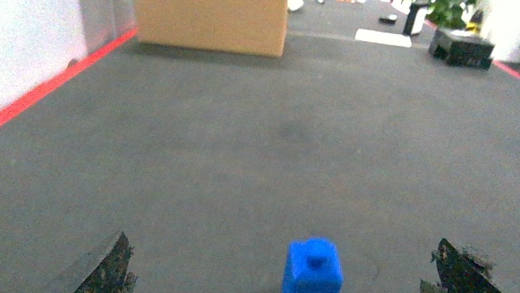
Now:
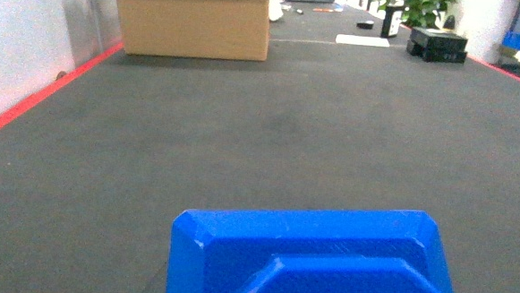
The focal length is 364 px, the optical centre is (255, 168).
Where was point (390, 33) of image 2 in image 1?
[413, 31]
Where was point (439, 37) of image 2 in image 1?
[464, 41]
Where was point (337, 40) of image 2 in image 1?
[357, 37]
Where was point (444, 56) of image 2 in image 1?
[467, 61]
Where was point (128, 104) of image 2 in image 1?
[137, 100]
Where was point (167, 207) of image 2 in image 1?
[167, 221]
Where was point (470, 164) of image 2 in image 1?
[484, 190]
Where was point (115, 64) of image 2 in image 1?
[127, 54]
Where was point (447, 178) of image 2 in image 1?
[459, 205]
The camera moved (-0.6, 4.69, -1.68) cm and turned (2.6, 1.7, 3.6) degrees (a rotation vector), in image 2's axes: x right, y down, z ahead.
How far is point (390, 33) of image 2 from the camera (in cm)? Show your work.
Same point in image 1: (413, 31)
Lens distortion: small
With the camera's turn undone = (413, 31) rotated by (-2.6, -1.7, -3.6) degrees = (390, 42)
Disparity in y = 42 - 33 = 9 px, too small to triangulate
Depth by eye: about 161.9 cm
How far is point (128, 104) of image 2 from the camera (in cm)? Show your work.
Same point in image 1: (137, 100)
Lens distortion: small
With the camera's turn undone = (137, 100) rotated by (-2.6, -1.7, -3.6) degrees = (122, 124)
Disparity in y = 124 - 104 = 20 px
Pixels from centre = 124 - 168 = -44 px
Depth = (focal length * move down - pixels from centre * move ahead) / disparity = (364 * 4.69 - (-44) * (-1.68)) / 20 = (1707.16 - 73.92) / 20 = 1633.24 / 20 = 81.7 cm
